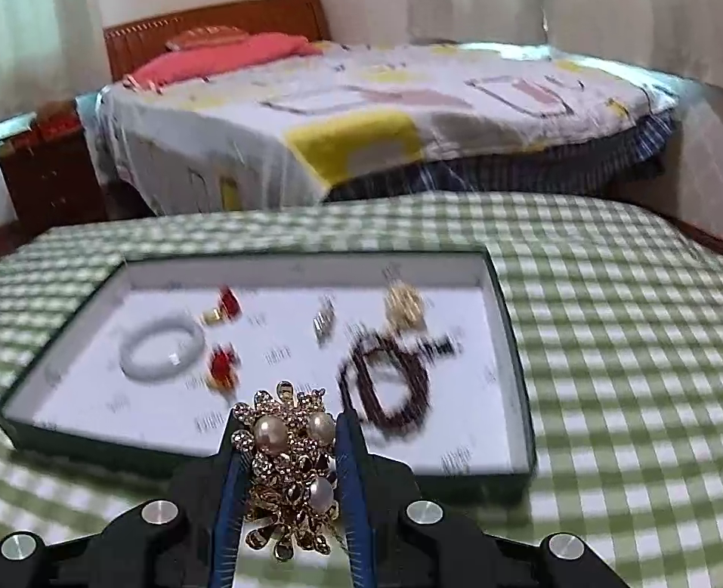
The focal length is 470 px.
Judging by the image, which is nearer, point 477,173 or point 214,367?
point 214,367

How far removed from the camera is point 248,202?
0.75m

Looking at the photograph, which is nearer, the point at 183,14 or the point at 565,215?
the point at 565,215

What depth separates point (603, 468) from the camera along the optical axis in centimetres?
22.5

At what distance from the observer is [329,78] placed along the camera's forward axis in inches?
44.52

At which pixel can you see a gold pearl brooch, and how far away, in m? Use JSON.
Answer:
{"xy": [291, 465], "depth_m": 0.113}

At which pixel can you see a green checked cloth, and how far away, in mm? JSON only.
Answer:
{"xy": [672, 427], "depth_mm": 240}

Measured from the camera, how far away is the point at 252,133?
0.66 metres

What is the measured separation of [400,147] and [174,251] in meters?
0.38

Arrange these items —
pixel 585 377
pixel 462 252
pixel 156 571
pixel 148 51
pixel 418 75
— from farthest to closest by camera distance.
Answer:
1. pixel 148 51
2. pixel 418 75
3. pixel 462 252
4. pixel 585 377
5. pixel 156 571

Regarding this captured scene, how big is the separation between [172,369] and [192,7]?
265.4cm

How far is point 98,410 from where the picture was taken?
27.8cm

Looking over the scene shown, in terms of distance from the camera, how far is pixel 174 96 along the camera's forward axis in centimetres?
136.3

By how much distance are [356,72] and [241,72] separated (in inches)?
30.69

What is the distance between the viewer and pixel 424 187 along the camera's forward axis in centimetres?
72.8

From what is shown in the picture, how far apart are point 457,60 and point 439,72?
1.304ft

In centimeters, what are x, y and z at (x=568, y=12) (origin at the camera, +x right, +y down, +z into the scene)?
(80.0, -102.4, 136.8)

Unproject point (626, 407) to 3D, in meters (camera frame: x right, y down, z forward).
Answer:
(0.174, 0.070, 0.260)

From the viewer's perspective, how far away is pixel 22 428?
22.9 cm
